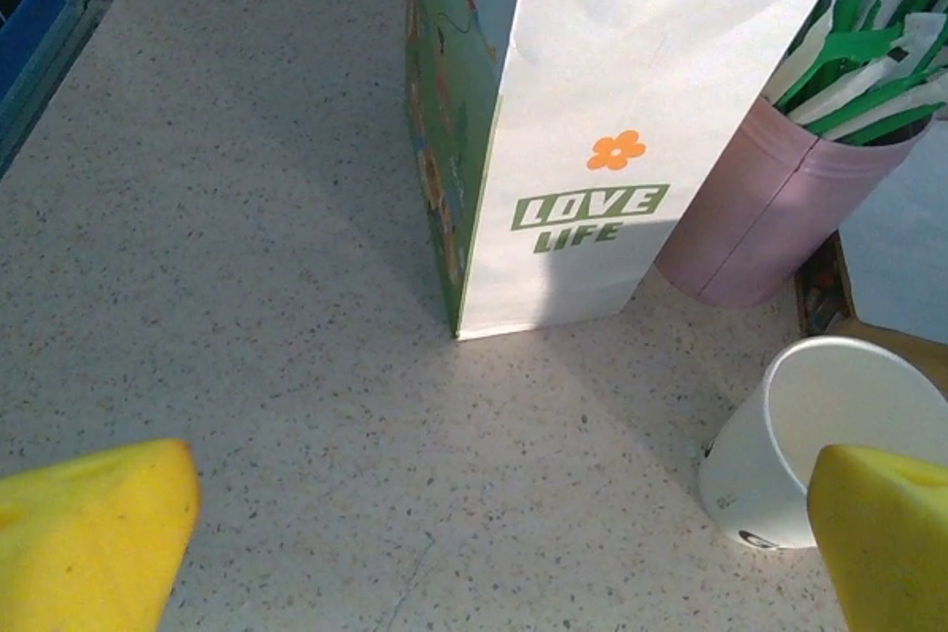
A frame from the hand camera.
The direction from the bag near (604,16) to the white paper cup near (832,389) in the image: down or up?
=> down
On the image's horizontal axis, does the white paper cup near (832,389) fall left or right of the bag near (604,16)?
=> right
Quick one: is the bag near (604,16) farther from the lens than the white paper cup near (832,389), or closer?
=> closer
